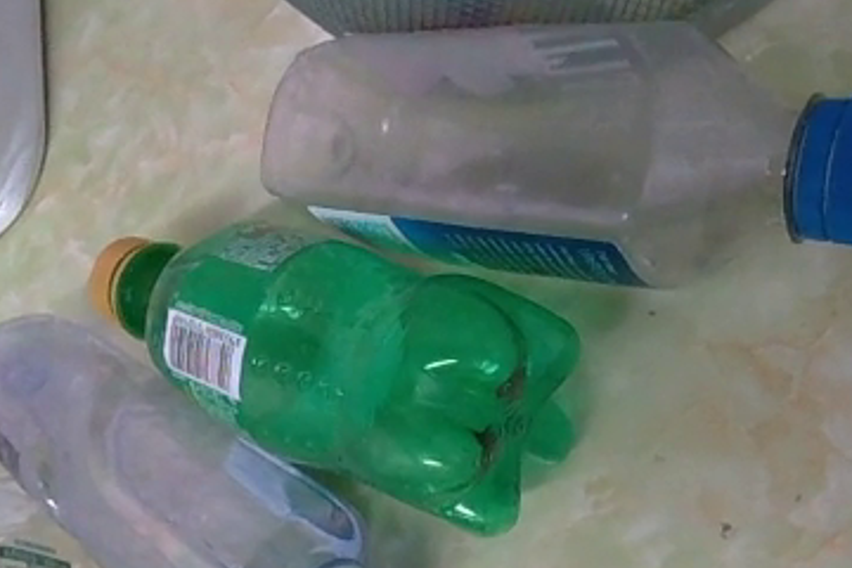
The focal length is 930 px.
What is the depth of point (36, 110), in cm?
40.5
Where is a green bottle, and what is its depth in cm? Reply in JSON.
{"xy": [377, 372], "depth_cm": 21.2}
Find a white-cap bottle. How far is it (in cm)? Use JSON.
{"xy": [230, 545], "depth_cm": 22.9}
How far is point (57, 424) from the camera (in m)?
0.280
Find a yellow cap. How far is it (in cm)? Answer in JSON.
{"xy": [110, 266], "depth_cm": 29.2}
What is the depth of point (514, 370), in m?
0.208
